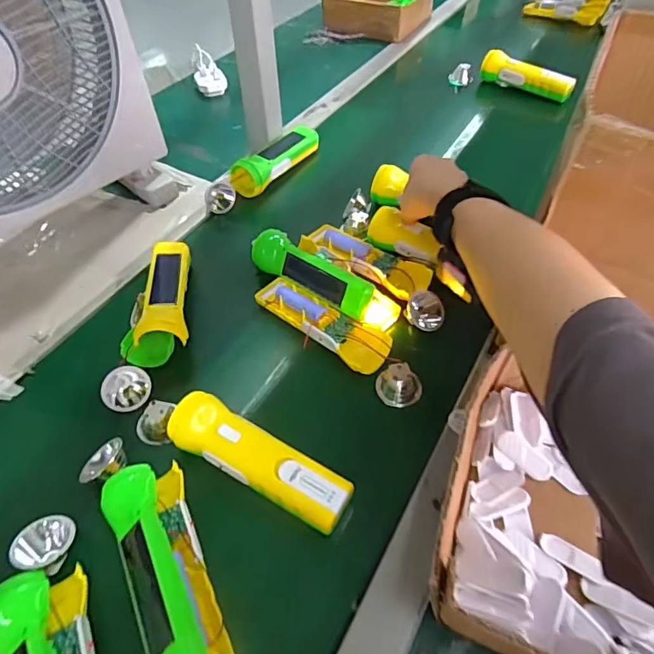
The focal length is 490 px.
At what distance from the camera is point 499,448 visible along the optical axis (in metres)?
0.410

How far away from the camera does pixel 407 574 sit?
0.371 m

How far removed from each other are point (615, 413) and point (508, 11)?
6.971ft

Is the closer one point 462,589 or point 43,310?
point 462,589

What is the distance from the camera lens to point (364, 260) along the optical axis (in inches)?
22.30

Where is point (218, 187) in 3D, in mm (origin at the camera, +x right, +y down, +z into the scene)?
(-153, -196, 686)

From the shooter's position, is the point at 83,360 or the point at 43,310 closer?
the point at 83,360

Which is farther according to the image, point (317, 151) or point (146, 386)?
point (317, 151)

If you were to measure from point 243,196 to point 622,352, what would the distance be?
0.584m

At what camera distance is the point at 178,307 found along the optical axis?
51.7 cm

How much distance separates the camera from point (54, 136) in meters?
0.574

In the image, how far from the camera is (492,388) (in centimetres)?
44.3

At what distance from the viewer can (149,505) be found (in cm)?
37.8

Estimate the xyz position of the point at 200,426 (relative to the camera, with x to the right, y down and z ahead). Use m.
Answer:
(-0.108, 0.085, 0.417)

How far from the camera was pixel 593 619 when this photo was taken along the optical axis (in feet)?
1.055

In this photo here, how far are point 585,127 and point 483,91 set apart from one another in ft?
2.448

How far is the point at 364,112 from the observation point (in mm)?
869

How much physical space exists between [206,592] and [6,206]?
0.508 metres

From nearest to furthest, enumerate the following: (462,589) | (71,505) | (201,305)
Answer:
(462,589) → (71,505) → (201,305)

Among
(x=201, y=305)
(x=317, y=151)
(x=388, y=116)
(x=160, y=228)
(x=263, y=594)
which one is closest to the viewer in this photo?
(x=263, y=594)

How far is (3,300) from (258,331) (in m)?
0.307

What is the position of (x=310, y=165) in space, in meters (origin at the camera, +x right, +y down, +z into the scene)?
(-0.026, -0.254, 0.766)

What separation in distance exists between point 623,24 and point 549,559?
437mm
